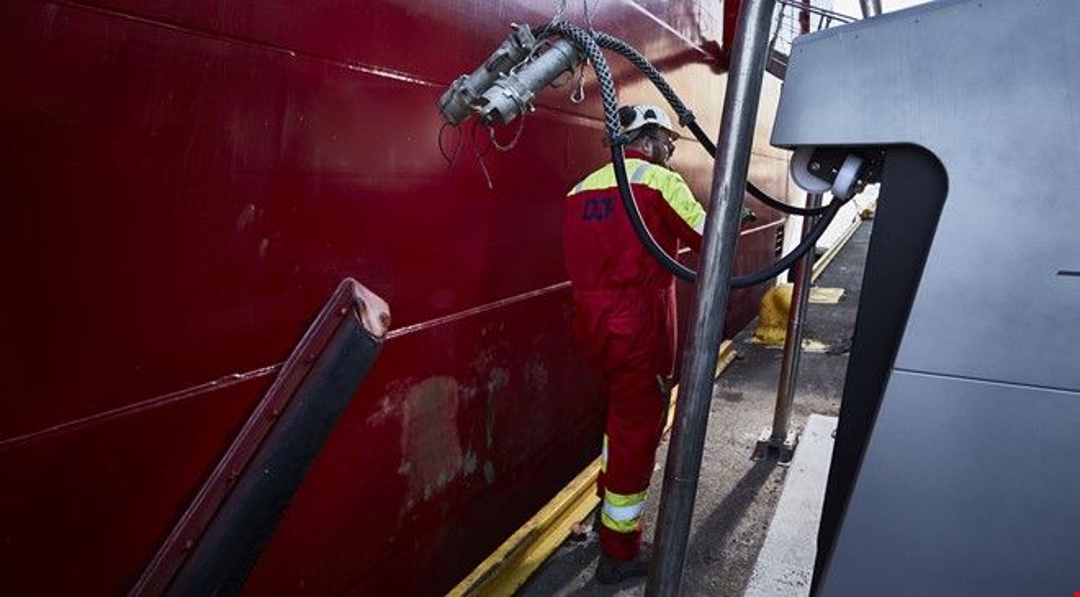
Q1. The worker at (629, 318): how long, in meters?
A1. 1.800

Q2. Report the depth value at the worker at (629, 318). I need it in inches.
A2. 121.2

